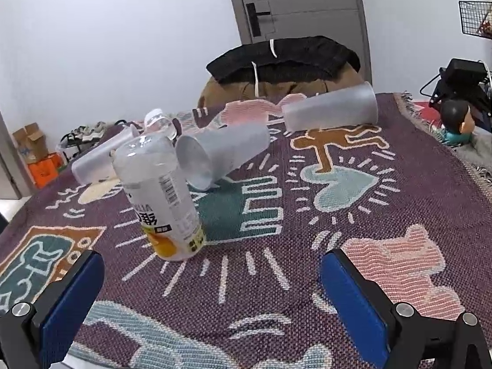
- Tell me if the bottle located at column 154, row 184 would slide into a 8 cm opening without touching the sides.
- Yes.
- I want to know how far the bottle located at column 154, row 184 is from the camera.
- Approx. 24.0 cm.
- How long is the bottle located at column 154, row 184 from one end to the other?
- Approx. 13.6 cm.
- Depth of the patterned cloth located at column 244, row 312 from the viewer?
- Approx. 21.1 cm.
